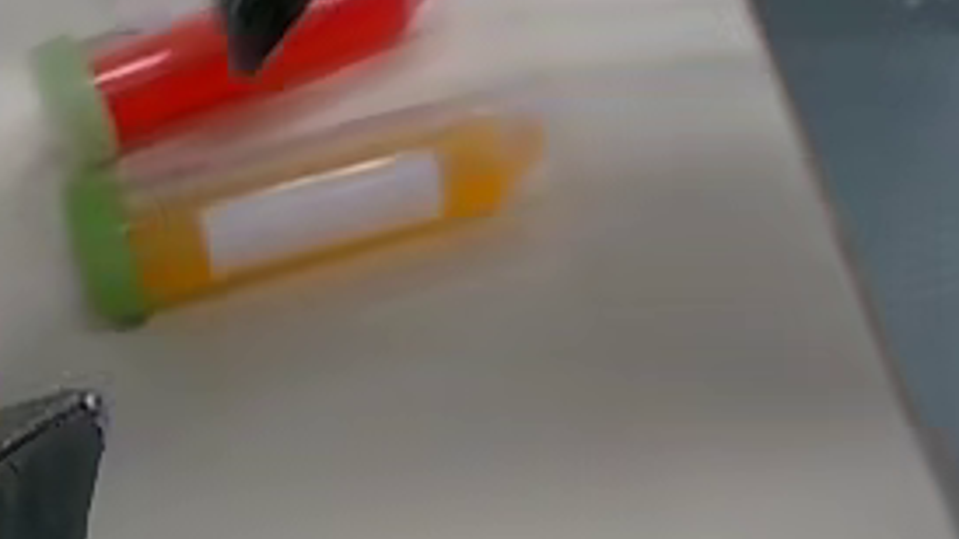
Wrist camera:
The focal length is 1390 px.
Swinging the camera left or right: which one points it more away from the red tube at pixel (176, 75)? Return JSON.
Answer: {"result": "right"}
Suppose the arm on whichever side of the frame is closer handles the red tube at pixel (176, 75). Is that the right-side arm? Return JSON.
Answer: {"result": "no"}
Once the picture is rotated 180 degrees, which would have the larger top-origin y pixel value, the yellow tube at pixel (159, 246) or the red tube at pixel (176, 75)? Return JSON.
Answer: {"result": "the red tube"}
Cutting away the image from the top down, is the red tube at pixel (176, 75) gone before the yellow tube at pixel (159, 246)? Return JSON.
Answer: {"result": "yes"}
